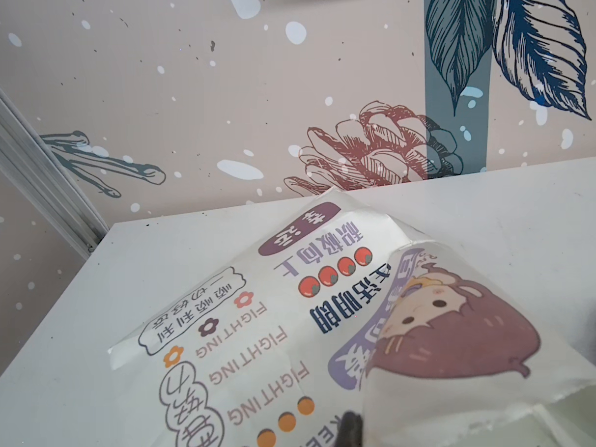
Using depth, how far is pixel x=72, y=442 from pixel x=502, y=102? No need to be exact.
59 cm.

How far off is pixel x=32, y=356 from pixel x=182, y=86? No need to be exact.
34 cm.

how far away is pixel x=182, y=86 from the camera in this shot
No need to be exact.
47 cm.

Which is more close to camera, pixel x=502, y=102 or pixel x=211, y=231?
Pixel x=502, y=102.

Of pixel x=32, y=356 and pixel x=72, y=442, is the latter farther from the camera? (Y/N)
N.

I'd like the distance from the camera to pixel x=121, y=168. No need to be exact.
55 cm.

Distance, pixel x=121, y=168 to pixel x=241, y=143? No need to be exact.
19 cm.

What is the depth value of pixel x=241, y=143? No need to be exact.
50 cm.

